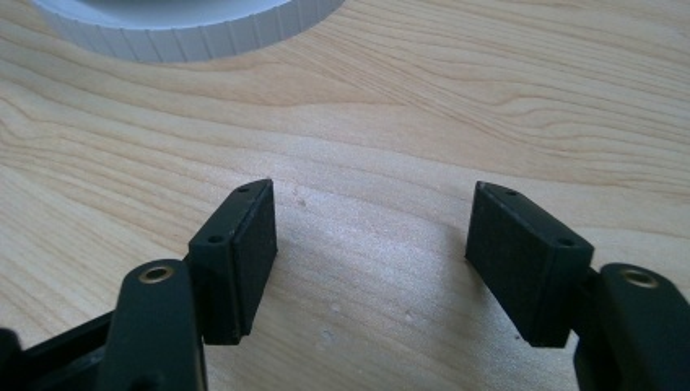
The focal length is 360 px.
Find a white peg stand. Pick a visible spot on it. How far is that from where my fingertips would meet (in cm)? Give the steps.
Where the fingertips would meet: at (372, 216), depth ≈ 11.2 cm
White peg stand: at (135, 30), depth ≈ 13.5 cm
Ahead = object depth - fingertip depth = 13.5 - 11.2 = 2.3 cm
Right of the fingertips ≈ -8.9 cm
Down from the fingertips ≈ -7.0 cm
Straight-line distance = sqrt(ahead^2 + right^2 + down^2) = sqrt(2.3^2 + (-8.9)^2 + (-7.0)^2) = 11.6 cm
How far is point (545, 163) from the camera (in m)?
0.123
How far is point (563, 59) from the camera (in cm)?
14.9
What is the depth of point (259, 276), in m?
0.079
